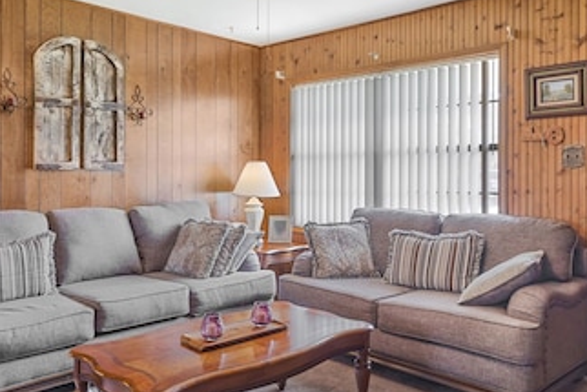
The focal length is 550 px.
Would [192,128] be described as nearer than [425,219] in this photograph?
No

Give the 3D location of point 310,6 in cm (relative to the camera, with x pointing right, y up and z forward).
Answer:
(12, 147, 426)

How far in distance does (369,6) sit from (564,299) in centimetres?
247

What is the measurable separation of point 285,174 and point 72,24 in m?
2.37

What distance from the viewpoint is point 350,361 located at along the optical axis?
3.67m

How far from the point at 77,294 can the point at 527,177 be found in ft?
10.0

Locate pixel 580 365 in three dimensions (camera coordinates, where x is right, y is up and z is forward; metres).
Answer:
(1.66, -0.99, 3.43)

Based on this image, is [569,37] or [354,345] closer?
[354,345]

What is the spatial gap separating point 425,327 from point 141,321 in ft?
5.43

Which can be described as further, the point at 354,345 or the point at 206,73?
the point at 206,73

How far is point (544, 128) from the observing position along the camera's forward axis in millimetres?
3843

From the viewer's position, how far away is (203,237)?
3.96 meters

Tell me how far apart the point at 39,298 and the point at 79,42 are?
6.31 ft

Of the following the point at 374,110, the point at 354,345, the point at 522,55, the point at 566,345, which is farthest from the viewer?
the point at 374,110

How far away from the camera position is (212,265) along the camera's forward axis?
3834 millimetres

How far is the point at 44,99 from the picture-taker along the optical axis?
3.80 metres

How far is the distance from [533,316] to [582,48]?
1807mm

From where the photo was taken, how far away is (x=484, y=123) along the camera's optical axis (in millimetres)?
4183

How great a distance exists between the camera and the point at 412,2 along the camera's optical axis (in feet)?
13.9

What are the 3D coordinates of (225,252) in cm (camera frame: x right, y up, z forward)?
(-50, -40, 391)

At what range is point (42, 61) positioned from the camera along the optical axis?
149 inches

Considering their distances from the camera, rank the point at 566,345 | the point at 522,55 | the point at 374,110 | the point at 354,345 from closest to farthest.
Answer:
the point at 354,345, the point at 566,345, the point at 522,55, the point at 374,110

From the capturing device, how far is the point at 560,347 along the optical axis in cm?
316
